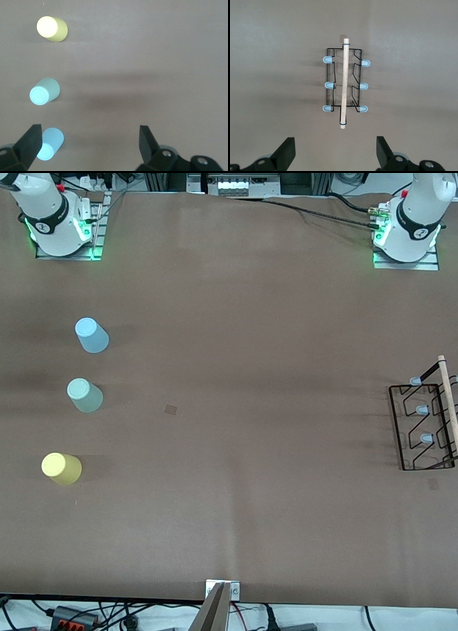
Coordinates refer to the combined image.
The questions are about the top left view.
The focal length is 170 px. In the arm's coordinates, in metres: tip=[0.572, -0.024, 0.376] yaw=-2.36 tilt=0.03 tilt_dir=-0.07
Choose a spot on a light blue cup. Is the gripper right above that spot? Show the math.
Light blue cup: at (50, 142)
Spot straight below the gripper: (101, 76)
Gap right in the picture ≈ -0.158 m
Gap up in the picture ≈ -0.193 m
Picture right, in the arm's axes = (cos(yaw), sin(yaw)) = (cos(-2.36), sin(-2.36)) = (-0.710, -0.704)
Picture up, in the arm's axes = (-sin(yaw), cos(yaw)) = (0.704, -0.710)
Move = gap right × picture right + gap up × picture up = -0.158 × (-0.710, -0.704) + (-0.193) × (0.704, -0.710) = (-0.024, 0.248) m
Goal = tip + move = (0.572, -0.024) + (-0.024, 0.248) = (0.548, 0.224) m
Length of the move = √((-0.024)² + 0.248²) = 0.249 m
Lined up (within 0.02 m)? 0.249 ≥ 0.02, so no
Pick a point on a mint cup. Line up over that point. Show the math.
Mint cup: at (43, 90)
Spot straight below the gripper: (101, 76)
Gap right in the picture ≈ -0.163 m
Gap up in the picture ≈ -0.027 m
Picture right, in the arm's axes = (cos(yaw), sin(yaw)) = (cos(-2.36), sin(-2.36)) = (-0.710, -0.704)
Picture up, in the arm's axes = (-sin(yaw), cos(yaw)) = (0.704, -0.710)
Move = gap right × picture right + gap up × picture up = -0.163 × (-0.710, -0.704) + (-0.027) × (0.704, -0.710) = (0.097, 0.134) m
Goal = tip + move = (0.572, -0.024) + (0.097, 0.134) = (0.669, 0.110) m
Length of the move = √(0.097² + 0.134²) = 0.165 m
Lined up before moving (within 0.02 m)? 0.165 ≥ 0.02, so no
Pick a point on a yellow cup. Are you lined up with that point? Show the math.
Yellow cup: at (51, 28)
Spot straight below the gripper: (101, 76)
Gap right in the picture ≈ -0.129 m
Gap up in the picture ≈ 0.143 m
Picture right, in the arm's axes = (cos(yaw), sin(yaw)) = (cos(-2.36), sin(-2.36)) = (-0.710, -0.704)
Picture up, in the arm's axes = (-sin(yaw), cos(yaw)) = (0.704, -0.710)
Move = gap right × picture right + gap up × picture up = -0.129 × (-0.710, -0.704) + 0.143 × (0.704, -0.710) = (0.192, -0.011) m
Goal = tip + move = (0.572, -0.024) + (0.192, -0.011) = (0.764, -0.035) m
Length of the move = √(0.192² + (-0.011)²) = 0.192 m
Lined up (within 0.02 m)? 0.192 ≥ 0.02, so no
